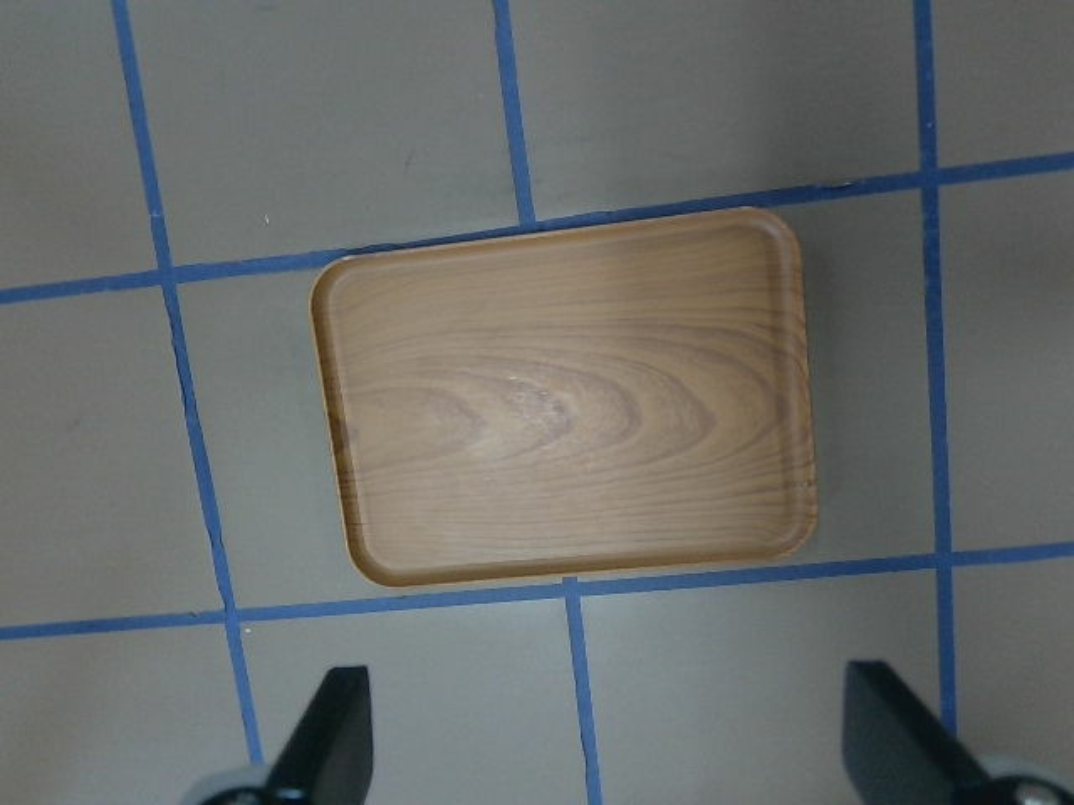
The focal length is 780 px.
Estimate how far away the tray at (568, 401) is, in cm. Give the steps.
Real span ≈ 30.8 cm
Edge pixels: (330, 421), (808, 378)
Span in pixels = √((808 - 330)² + (421 - 378)²) = 480 px
Depth = focal length · real span / span in pixels = 780 · 30.8 / 480 = 50.0 cm
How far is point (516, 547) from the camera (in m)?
0.52
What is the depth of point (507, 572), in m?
0.52
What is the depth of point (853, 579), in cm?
50.7
